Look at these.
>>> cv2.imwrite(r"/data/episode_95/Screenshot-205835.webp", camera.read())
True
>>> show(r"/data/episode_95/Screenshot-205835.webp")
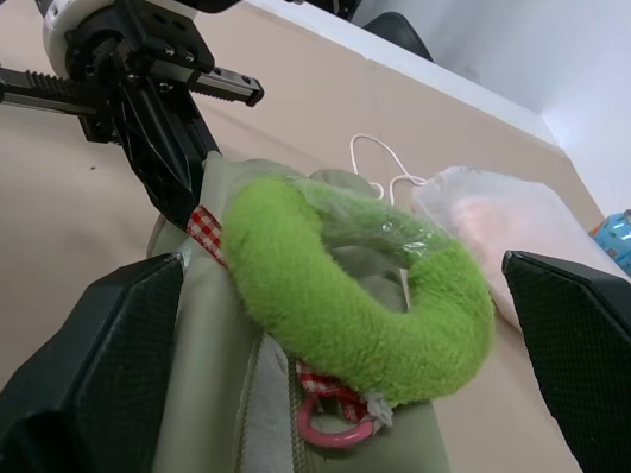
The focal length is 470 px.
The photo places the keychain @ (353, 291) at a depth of 9.8 centimeters.
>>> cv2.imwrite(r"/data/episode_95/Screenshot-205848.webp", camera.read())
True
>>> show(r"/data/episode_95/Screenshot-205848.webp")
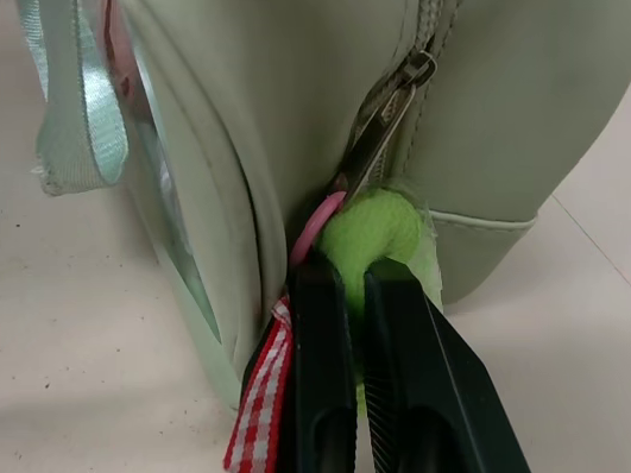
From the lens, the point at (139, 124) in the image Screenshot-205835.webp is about 16.1 centimeters away.
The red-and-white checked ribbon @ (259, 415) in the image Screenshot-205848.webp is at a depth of 6.1 centimeters.
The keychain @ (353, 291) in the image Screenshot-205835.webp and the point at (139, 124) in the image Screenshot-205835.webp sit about 10.7 centimeters from each other.
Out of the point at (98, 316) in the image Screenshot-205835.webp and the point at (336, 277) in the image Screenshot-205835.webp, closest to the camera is the point at (98, 316) in the image Screenshot-205835.webp.
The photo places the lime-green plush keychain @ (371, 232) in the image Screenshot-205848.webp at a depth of 8.5 centimeters.
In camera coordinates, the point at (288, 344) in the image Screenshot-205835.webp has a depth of 9.6 centimeters.
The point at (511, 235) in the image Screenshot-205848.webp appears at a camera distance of 13.9 centimeters.
